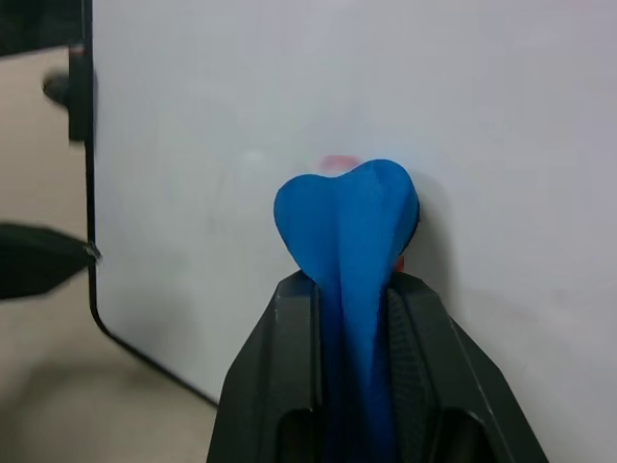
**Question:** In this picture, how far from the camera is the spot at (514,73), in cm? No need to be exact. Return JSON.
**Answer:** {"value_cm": 9}

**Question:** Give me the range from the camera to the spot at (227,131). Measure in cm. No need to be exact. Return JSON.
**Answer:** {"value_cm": 13}

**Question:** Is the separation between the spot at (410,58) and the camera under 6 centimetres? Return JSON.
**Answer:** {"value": false}

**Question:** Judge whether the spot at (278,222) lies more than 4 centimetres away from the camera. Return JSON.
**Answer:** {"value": true}

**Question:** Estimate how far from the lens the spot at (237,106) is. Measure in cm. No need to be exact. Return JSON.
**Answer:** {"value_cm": 12}

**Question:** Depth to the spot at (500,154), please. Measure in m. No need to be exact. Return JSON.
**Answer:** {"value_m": 0.09}

